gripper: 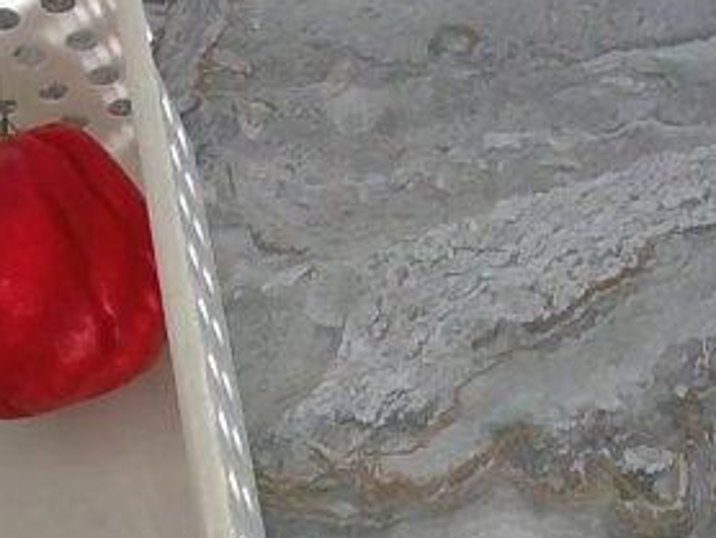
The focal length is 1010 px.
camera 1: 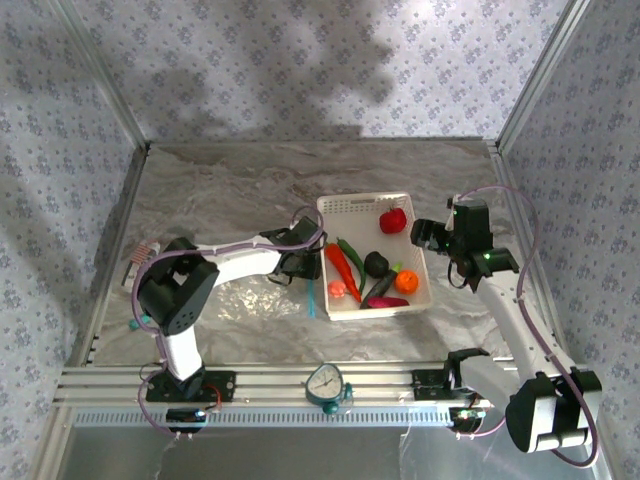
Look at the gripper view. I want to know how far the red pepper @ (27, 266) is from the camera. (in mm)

approx. 215 mm

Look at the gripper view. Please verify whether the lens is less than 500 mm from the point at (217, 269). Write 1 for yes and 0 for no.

1

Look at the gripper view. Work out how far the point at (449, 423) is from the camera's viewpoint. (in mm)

approx. 261 mm

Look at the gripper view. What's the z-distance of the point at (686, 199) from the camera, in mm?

approx. 277 mm

